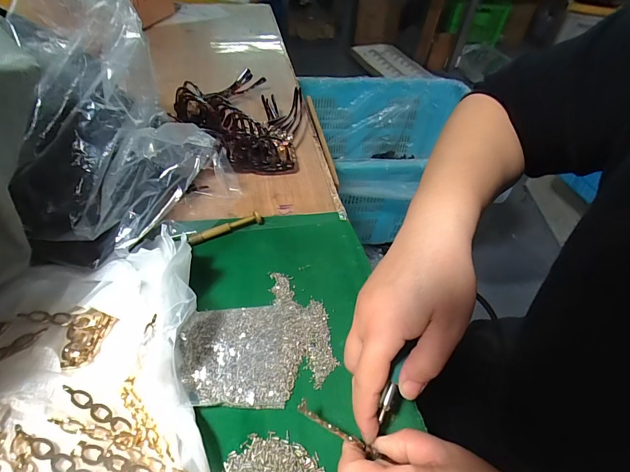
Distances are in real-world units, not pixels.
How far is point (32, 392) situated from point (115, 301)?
0.231 ft

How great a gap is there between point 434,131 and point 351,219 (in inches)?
20.42

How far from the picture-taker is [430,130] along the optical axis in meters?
1.227

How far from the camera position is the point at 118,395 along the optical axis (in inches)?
9.31

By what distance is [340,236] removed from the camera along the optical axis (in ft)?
1.226

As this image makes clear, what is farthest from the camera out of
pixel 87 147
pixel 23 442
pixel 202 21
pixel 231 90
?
pixel 202 21

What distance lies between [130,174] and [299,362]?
19.7cm

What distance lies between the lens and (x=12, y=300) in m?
0.266

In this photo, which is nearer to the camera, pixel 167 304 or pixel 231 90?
pixel 167 304

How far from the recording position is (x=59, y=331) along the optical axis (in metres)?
0.249

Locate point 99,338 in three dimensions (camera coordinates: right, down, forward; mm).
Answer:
(-160, 76, 255)

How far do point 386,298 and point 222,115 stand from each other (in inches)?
13.62

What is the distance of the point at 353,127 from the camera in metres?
1.236

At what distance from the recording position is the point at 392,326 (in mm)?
208

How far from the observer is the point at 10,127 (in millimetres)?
231

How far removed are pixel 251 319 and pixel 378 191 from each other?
1.997 ft

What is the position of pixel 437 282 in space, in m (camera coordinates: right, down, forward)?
(0.073, 0.027, 0.206)

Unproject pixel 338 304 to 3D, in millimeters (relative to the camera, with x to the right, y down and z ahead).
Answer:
(21, 63, 317)

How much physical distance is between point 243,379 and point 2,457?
0.140m

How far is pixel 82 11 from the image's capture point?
30.8cm

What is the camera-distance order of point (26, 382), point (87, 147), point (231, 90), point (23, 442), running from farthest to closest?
point (231, 90), point (87, 147), point (26, 382), point (23, 442)

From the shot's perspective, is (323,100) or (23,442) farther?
(323,100)

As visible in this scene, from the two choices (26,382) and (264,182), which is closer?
(26,382)
